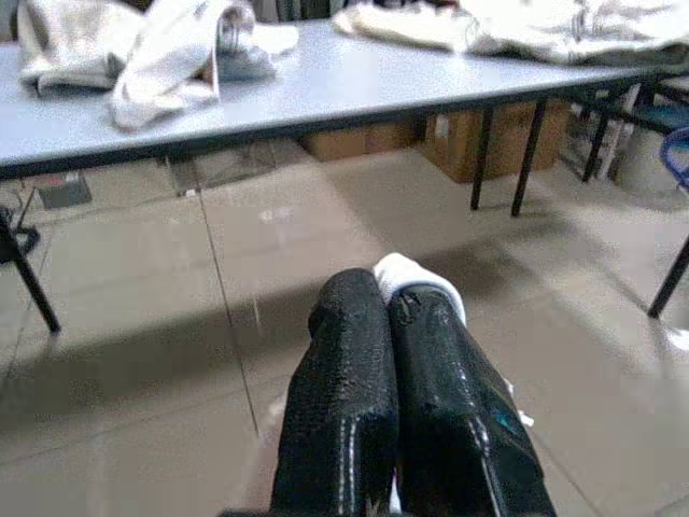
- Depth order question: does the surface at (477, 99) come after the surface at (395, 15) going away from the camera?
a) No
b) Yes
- a
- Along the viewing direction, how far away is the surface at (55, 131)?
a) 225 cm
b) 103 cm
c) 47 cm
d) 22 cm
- c
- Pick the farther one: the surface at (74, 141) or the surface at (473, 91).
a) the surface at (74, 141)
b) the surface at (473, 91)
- b
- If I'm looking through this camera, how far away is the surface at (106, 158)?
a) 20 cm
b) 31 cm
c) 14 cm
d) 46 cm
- d
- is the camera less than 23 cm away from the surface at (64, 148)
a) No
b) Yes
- a
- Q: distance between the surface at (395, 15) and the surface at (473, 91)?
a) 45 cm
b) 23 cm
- a
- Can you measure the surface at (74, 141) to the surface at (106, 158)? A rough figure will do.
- 3 cm
